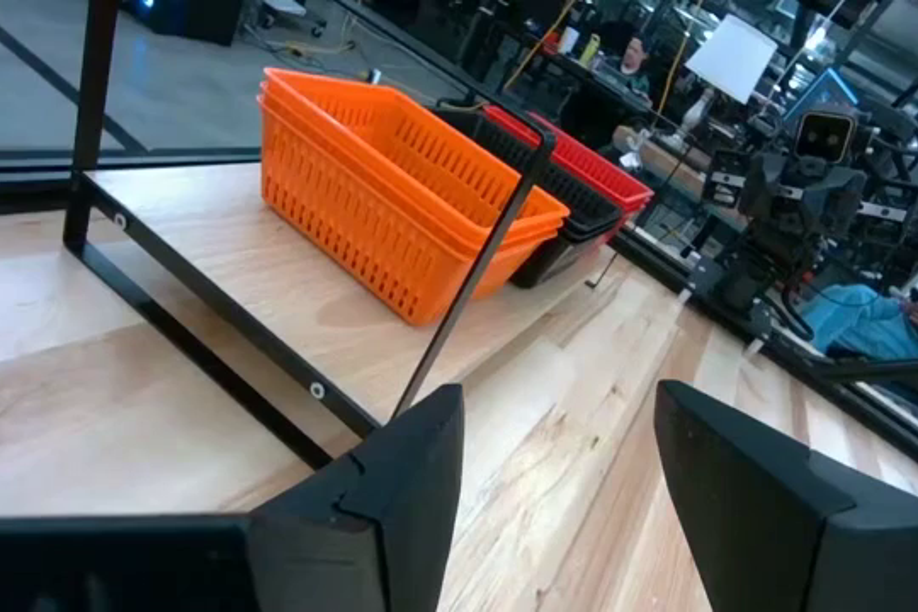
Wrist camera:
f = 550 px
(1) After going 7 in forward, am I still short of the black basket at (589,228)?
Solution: Yes
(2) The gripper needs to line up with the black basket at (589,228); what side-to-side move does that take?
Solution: Roughly 42 mm right.
